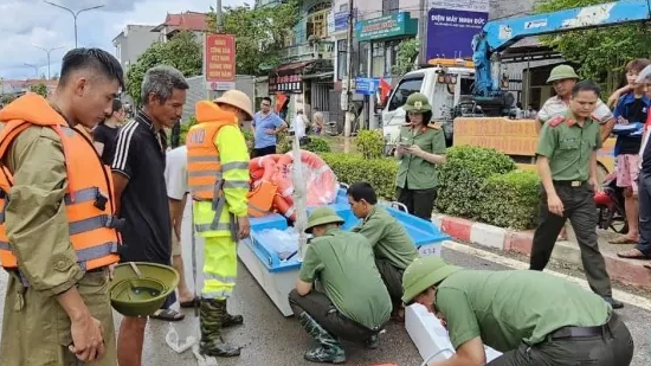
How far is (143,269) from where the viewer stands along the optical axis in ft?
9.37

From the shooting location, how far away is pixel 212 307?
3.89 meters

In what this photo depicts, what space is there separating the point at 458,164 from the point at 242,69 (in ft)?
87.7

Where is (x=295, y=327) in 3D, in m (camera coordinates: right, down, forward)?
(-0.23, 1.03, 4.43)

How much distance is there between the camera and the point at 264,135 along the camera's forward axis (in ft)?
32.4

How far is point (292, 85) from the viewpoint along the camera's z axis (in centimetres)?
3390

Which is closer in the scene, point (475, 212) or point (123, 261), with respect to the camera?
point (123, 261)

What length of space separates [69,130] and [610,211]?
607 cm

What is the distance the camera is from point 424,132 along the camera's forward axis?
5.88 metres

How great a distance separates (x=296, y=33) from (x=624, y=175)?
97.7 ft

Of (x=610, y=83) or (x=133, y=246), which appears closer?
(x=133, y=246)

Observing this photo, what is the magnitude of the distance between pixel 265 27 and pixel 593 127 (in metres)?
29.7

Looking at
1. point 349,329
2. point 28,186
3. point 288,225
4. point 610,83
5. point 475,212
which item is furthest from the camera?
point 610,83

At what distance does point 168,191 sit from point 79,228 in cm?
237

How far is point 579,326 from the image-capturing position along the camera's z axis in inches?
90.4

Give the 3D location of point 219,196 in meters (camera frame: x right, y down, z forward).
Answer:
(-0.67, 0.08, 3.82)

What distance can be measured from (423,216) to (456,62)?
11661 mm

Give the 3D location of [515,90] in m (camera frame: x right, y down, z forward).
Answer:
(6.54, -3.24, 22.31)

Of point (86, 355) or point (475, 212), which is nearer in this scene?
point (86, 355)

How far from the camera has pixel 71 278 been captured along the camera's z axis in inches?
72.7

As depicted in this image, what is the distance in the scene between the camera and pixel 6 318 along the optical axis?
1981 millimetres

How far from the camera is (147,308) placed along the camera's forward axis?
2519mm

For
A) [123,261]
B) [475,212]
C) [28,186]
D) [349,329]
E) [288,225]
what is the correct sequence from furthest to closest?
[475,212] > [288,225] > [349,329] > [123,261] > [28,186]
